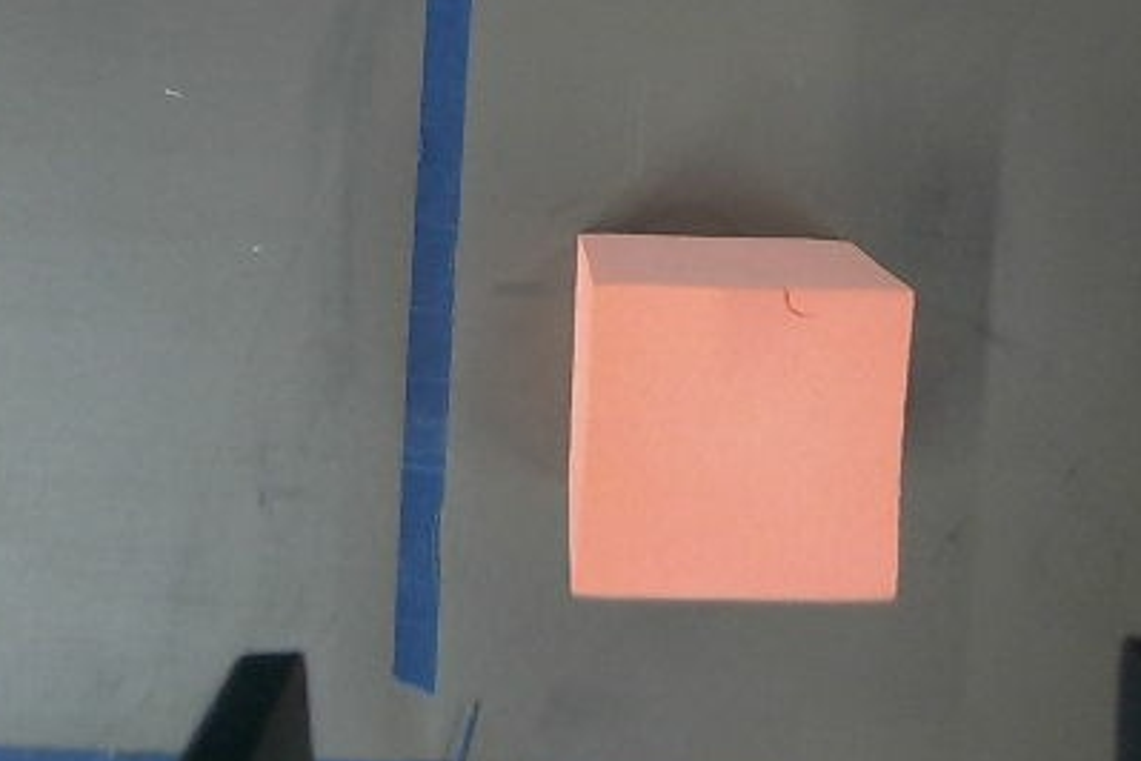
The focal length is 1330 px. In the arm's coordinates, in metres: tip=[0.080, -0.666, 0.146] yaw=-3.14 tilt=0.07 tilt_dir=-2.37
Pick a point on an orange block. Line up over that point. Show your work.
Orange block: pixel (742, 419)
Where the gripper would land: (651, 481)
Gap right in the image ≈ 0.017 m
Gap up in the image ≈ 0.011 m
Image right, in the arm's axes = (cos(yaw), sin(yaw)) = (cos(-3.14), sin(-3.14)) = (-1.000, -0.002)
Image up, in the arm's axes = (-sin(yaw), cos(yaw)) = (0.002, -1.000)
Move = gap right × image right + gap up × image up = 0.017 × (-1.000, -0.002) + 0.011 × (0.002, -1.000) = (-0.017, -0.011) m
Goal = tip + move = (0.080, -0.666) + (-0.017, -0.011) = (0.063, -0.677) m
Distance to move = √((-0.017)² + (-0.011)²) = 0.02025 m
Lined up before moving (within 0.02 m)? 0.02025 ≥ 0.02, so no
